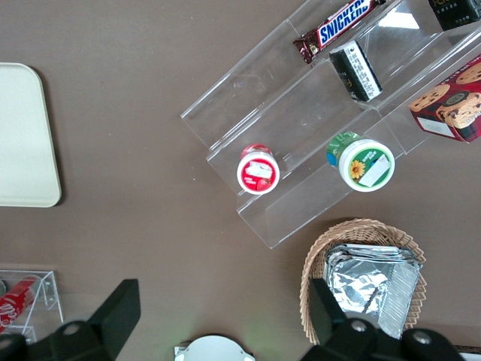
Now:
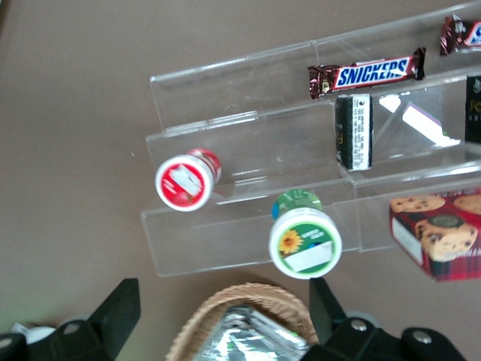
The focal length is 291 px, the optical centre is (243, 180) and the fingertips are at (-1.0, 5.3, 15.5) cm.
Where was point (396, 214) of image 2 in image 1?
[418, 113]
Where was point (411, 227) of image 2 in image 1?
[433, 116]
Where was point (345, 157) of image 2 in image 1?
[359, 94]
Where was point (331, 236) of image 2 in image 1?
[382, 150]
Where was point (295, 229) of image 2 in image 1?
[356, 159]
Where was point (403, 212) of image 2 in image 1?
[422, 109]
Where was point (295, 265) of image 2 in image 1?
[368, 182]
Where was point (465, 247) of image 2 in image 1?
[478, 108]
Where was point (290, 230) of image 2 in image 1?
[353, 161]
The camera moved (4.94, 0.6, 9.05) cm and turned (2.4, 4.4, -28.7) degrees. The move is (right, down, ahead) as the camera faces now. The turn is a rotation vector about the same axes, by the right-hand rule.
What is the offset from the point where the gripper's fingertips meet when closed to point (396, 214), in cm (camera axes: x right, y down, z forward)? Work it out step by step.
In image 1: (418, 113)
Lens distortion: small
Corrected for the turn = (418, 113) rotated by (-2.4, -4.4, 28.7) degrees = (396, 210)
Parallax in y = 210 - 214 = -4 px, too small to triangulate
Depth by eye ≈ 26.7 cm
Right of the camera = (x - centre x) × depth / focal length = (396 - 243) × 26.7 / 291 = 14.0 cm
Down from the camera = (y - centre y) × depth / focal length = (214 - 180) × 26.7 / 291 = 3.1 cm
Offset = (right, down, depth) - fingertips = (14.0, 3.1, 26.7) - (-1.0, 5.3, 15.5) = (15.0, -2.2, 11.2) cm
If I closed now, would that point be between the fingertips? no
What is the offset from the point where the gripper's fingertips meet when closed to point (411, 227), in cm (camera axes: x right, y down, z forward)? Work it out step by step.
In image 1: (433, 116)
Lens distortion: small
Corrected for the turn = (433, 116) rotated by (-2.4, -4.4, 28.7) degrees = (407, 220)
Parallax in y = 220 - 227 = -7 px, too small to triangulate
Depth by eye ≈ 23.7 cm
Right of the camera = (x - centre x) × depth / focal length = (411 - 243) × 23.7 / 291 = 13.7 cm
Down from the camera = (y - centre y) × depth / focal length = (227 - 180) × 23.7 / 291 = 3.8 cm
Offset = (right, down, depth) - fingertips = (13.7, 3.8, 23.7) - (-1.0, 5.3, 15.5) = (14.7, -1.5, 8.2) cm
If I closed now, would that point be between the fingertips? no
